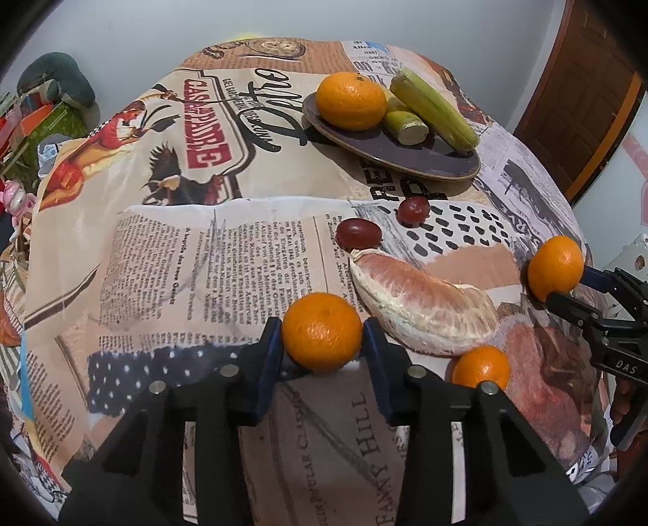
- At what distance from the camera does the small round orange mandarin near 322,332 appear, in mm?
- About 98 millimeters from the camera.
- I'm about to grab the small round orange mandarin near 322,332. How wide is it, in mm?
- Close to 35 millimeters.
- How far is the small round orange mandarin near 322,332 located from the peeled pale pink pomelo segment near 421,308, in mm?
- ~55 millimeters
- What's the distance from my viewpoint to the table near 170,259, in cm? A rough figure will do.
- 13 centimeters or so.
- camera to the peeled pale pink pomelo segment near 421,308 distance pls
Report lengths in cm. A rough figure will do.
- Roughly 12 centimeters.
